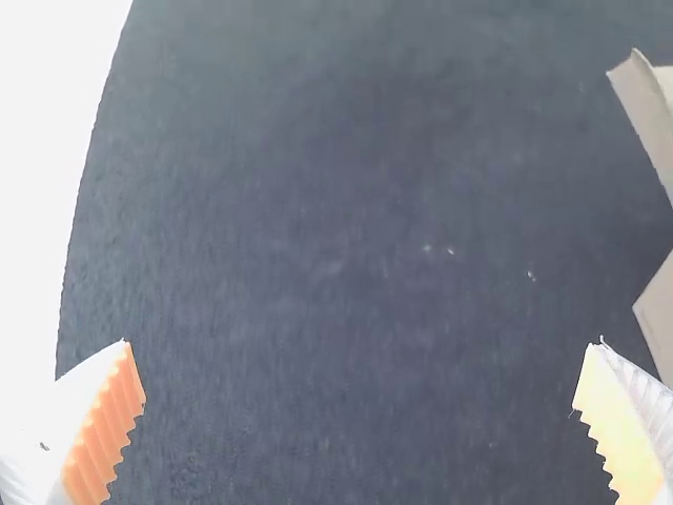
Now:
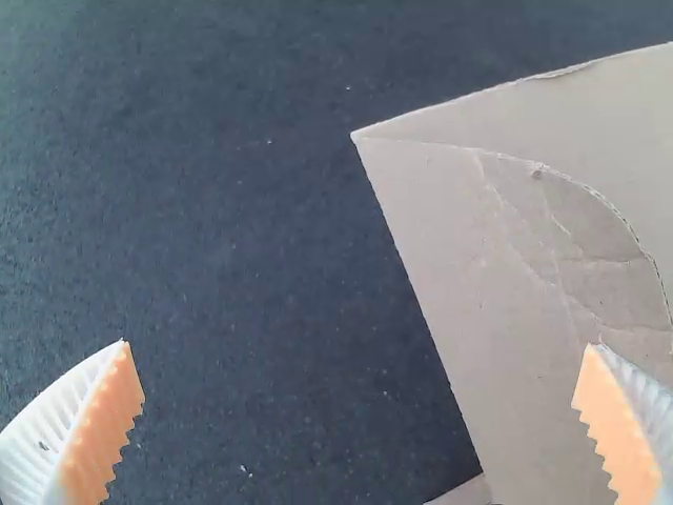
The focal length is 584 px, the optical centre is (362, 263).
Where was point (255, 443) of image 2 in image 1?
[537, 261]
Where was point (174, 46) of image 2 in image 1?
[466, 45]
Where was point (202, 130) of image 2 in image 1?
[495, 95]
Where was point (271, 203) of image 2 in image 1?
[543, 138]
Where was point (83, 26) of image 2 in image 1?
[392, 20]
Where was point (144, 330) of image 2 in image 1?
[466, 192]
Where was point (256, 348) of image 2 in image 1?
[538, 210]
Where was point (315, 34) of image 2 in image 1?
[557, 55]
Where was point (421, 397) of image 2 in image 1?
[632, 250]
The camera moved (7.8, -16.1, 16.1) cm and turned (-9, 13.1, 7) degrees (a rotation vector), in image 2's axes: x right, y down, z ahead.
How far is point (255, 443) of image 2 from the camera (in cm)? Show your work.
Match in image 1: (537, 261)
Lens distortion: too large to triangulate
Estimated depth ~ 25.7 cm
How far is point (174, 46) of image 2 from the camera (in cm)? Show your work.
Match in image 1: (466, 45)
Lens distortion: too large to triangulate
Estimated depth ~ 34.5 cm
